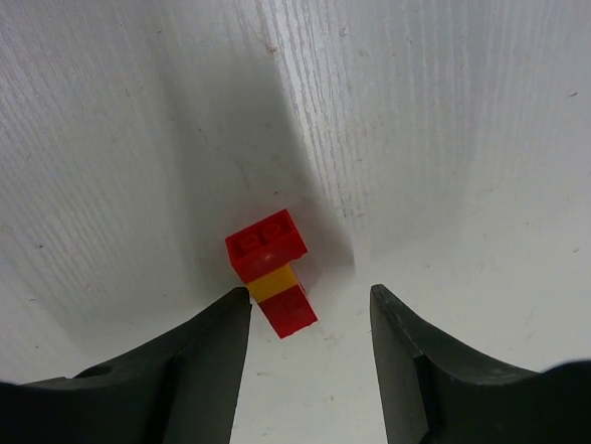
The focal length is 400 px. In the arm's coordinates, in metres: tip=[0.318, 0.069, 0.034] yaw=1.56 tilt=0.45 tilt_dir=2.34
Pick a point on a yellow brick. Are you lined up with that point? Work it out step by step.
Yellow brick: at (279, 279)
Going straight down, the gripper lands at: (309, 295)
Offset right in the picture ~ -0.012 m
Offset up in the picture ~ 0.015 m
Picture right, in the arm's axes = (cos(yaw), sin(yaw)) = (cos(1.56), sin(1.56)) = (0.011, 1.000)
Picture up, in the arm's axes = (-sin(yaw), cos(yaw)) = (-1.000, 0.011)
Move = offset right * picture right + offset up * picture up = -0.012 * (0.011, 1.000) + 0.015 * (-1.000, 0.011) = (-0.015, -0.012) m
New position = tip + move = (0.318, 0.069) + (-0.015, -0.012) = (0.303, 0.057) m
Distance to move = sqrt((-0.015)**2 + (-0.012)**2) = 0.019 m
Lined up (within 0.02 m)? 0.019 < 0.02, so yes
